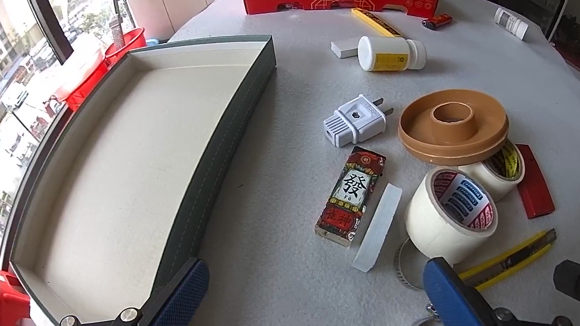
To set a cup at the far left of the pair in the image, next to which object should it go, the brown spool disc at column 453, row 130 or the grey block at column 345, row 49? The grey block
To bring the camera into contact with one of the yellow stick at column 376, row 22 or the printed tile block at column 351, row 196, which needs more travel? The yellow stick
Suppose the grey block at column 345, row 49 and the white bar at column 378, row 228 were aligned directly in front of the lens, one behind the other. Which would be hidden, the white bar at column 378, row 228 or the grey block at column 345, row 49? The grey block
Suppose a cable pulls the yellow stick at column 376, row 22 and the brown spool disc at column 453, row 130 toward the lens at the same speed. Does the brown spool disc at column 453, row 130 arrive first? Yes
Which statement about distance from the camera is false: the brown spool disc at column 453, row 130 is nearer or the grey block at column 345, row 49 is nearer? The grey block is nearer
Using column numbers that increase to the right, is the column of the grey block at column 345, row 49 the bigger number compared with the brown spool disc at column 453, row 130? No
